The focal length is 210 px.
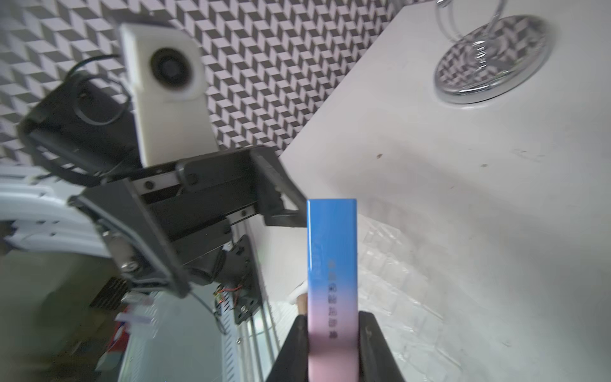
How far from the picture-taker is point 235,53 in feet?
1.67

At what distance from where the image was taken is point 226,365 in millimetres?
370

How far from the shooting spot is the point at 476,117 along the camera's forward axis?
30.3cm

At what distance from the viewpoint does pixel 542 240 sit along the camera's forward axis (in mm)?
203

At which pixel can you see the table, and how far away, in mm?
[463,198], 264 mm

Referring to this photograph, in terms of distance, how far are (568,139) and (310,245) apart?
31.5 cm

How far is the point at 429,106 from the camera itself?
1.197ft

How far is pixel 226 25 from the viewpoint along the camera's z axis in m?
0.48

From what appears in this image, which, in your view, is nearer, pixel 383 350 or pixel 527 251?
pixel 383 350

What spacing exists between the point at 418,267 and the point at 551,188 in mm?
152

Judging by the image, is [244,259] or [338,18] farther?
[338,18]

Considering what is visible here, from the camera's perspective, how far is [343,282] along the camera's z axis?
0.08 metres

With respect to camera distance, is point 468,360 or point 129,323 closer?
point 468,360

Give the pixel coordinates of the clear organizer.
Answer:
(396, 258)

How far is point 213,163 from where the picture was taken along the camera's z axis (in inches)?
6.19

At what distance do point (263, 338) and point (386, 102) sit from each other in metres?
0.47

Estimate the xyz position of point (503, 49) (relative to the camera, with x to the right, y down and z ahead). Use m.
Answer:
(0.258, -0.202, 0.304)

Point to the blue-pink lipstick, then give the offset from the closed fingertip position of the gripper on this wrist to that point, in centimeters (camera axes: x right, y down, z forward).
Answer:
[332, 258], offset (-0.1, -3.1, -1.6)

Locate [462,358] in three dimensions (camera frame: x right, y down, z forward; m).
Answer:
(0.131, 0.138, 0.199)

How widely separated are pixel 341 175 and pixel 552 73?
0.31 m
